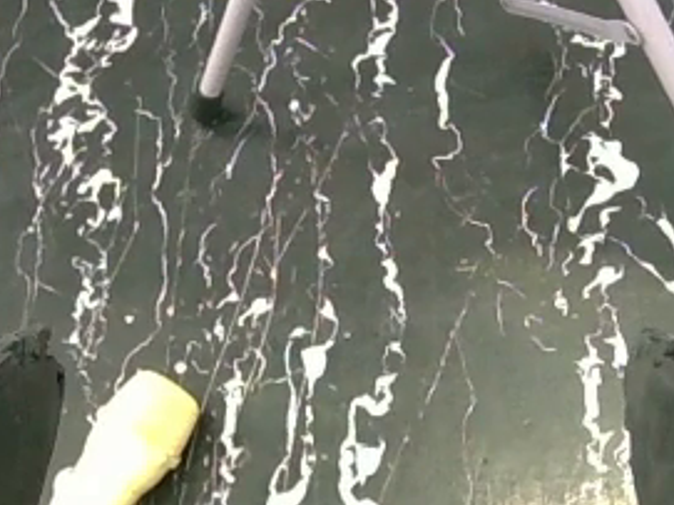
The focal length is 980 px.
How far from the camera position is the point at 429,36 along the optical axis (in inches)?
23.04

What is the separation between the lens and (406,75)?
58.0cm

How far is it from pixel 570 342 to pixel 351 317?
0.384ft

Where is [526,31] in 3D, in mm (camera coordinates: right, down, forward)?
(110, -129, 565)

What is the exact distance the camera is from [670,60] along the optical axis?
395mm

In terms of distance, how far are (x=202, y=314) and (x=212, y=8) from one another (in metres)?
0.22

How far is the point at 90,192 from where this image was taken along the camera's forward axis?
622 millimetres

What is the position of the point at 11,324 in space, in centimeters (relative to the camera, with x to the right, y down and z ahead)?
(-20.0, 4.4, 60.1)

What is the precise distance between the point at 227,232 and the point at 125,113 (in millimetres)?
126

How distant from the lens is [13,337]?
0.60 meters

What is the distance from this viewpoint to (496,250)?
0.52m

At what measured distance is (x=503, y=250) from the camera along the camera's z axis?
1.691 feet

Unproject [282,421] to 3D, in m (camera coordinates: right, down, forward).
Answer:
(-0.029, 0.089, 0.518)

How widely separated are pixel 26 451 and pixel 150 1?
22.86 inches

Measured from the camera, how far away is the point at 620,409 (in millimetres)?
464

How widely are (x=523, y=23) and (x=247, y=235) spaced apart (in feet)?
0.67

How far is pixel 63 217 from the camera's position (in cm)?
62.2

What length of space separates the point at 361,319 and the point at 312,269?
0.144 feet
